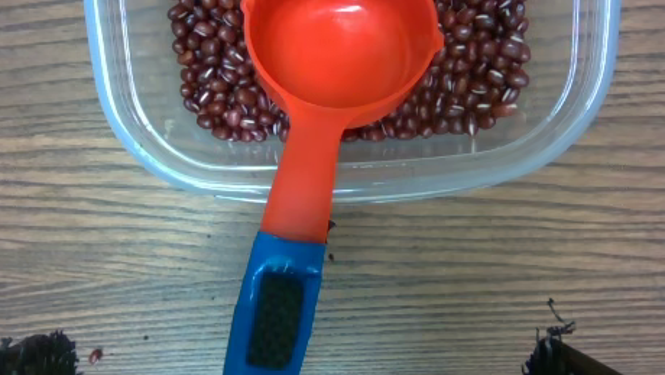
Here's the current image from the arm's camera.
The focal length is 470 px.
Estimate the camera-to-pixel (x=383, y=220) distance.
around 8.9 inches
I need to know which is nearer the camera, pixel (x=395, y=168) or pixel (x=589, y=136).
pixel (x=395, y=168)
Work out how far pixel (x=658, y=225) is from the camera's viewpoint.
around 9.0 inches
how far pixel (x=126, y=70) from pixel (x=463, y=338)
around 7.6 inches
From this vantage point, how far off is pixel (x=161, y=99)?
around 8.3 inches
